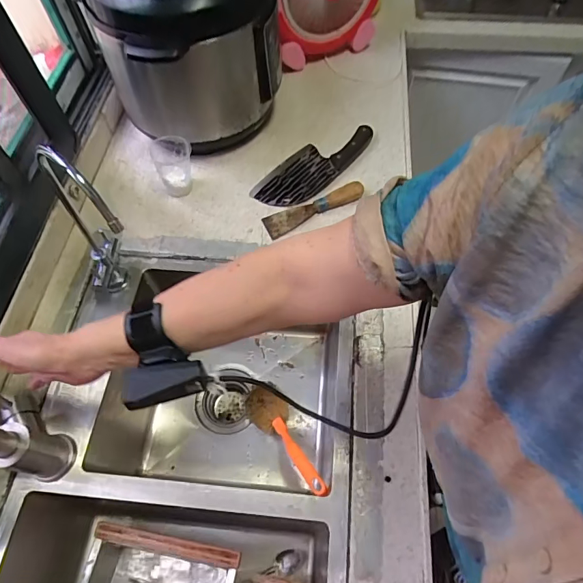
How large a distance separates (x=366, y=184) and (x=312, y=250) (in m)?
0.45

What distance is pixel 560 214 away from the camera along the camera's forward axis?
0.22m

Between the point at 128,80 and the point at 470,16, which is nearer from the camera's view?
the point at 128,80

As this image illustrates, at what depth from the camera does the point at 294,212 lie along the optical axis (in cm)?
70.4

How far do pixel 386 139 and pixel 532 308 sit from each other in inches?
24.81

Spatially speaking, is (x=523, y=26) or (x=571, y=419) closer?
(x=571, y=419)

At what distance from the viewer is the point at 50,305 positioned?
63.2cm

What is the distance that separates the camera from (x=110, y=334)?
1.256 ft

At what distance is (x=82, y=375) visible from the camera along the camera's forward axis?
408 mm

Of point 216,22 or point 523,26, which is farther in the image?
point 523,26

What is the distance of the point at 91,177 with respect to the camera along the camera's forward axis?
784 mm

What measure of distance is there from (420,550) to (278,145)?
0.70 meters

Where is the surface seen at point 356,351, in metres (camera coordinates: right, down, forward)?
(0.090, 0.082, 0.588)

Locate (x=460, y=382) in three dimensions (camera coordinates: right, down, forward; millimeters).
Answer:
(115, 62, 290)

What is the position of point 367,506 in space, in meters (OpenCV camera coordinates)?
(0.087, 0.247, 0.491)

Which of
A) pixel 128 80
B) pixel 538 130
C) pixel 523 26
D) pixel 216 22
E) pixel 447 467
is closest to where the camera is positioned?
pixel 538 130

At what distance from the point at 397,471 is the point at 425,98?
37.03 inches

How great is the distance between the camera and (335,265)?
337 mm

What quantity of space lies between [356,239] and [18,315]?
52.7 cm

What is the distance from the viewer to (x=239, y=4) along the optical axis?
24.59 inches

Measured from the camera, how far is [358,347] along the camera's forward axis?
23.24 inches

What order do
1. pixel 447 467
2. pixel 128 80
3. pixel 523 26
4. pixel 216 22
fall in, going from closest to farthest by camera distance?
pixel 447 467, pixel 216 22, pixel 128 80, pixel 523 26

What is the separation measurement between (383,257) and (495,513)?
20.7 cm
